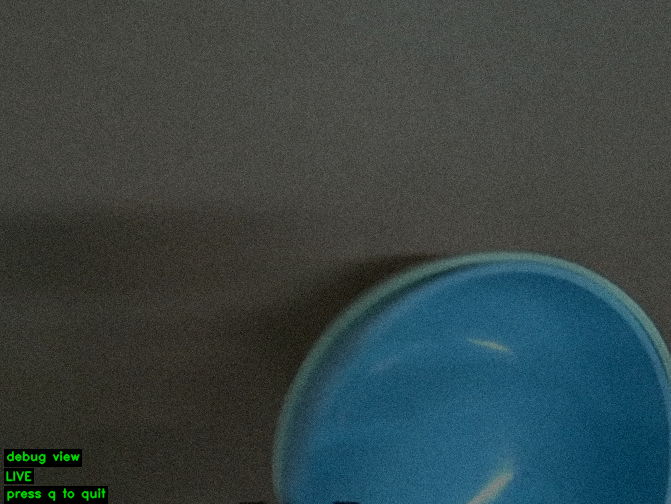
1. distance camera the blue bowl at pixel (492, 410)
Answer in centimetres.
approx. 21.7 cm
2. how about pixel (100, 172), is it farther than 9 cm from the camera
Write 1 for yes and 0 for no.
1
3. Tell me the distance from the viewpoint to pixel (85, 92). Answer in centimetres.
approx. 20.8 cm
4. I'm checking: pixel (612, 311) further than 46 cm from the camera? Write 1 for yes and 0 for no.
0
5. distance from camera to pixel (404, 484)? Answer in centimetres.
approx. 21.7 cm
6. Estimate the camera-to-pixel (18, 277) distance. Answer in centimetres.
approx. 21.5 cm
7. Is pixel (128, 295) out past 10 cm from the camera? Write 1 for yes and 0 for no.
1
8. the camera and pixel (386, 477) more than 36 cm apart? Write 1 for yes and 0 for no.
0
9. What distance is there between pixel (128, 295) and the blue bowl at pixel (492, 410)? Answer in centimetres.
approx. 13.6 cm
